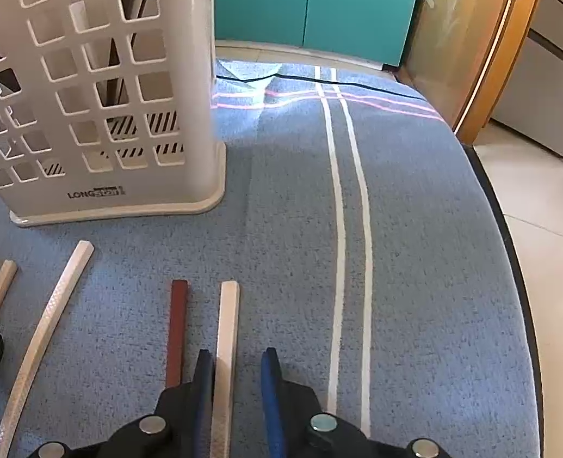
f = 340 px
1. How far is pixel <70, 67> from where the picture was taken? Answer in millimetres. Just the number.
95
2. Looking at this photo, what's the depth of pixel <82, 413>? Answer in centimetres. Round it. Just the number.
10
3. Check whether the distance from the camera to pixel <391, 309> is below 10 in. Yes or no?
Yes
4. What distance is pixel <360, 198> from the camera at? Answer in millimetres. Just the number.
168
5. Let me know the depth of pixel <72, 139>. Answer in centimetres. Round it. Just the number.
12
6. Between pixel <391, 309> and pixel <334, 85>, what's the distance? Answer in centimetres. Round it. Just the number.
17
